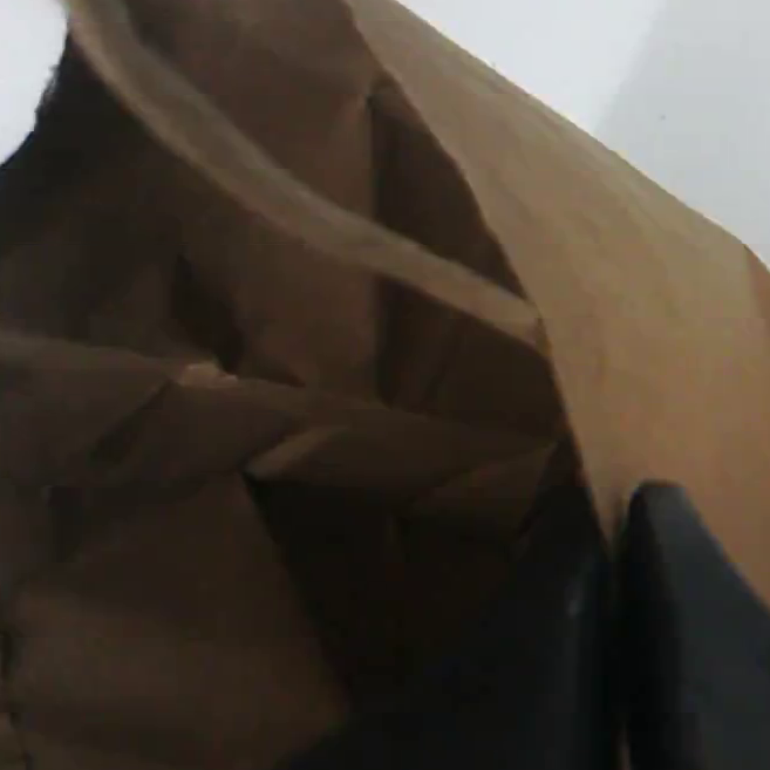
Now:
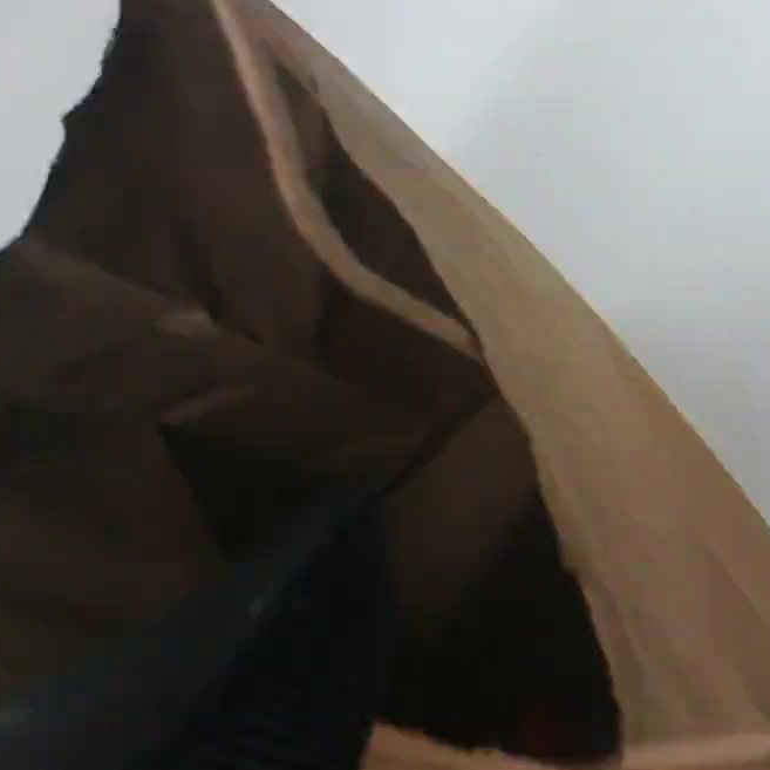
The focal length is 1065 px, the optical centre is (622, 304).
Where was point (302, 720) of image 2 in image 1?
on the gripper
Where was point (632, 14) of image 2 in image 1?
out of view
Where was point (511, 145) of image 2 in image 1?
[657, 112]
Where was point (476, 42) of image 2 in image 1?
out of view
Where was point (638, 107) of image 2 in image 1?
out of view
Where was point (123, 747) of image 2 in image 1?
on the gripper
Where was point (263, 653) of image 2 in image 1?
on the gripper
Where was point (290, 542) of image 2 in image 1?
on the gripper
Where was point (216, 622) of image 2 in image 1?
on the gripper
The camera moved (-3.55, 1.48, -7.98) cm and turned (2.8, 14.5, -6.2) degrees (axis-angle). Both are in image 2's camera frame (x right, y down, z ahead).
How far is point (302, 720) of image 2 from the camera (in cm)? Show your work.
Same point in image 1: it moves with the camera, so can't triangulate
Depth by eye: about 9.3 cm
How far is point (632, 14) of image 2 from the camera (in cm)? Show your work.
Same point in image 1: out of view, so can't triangulate
Depth by eye: about 52.5 cm
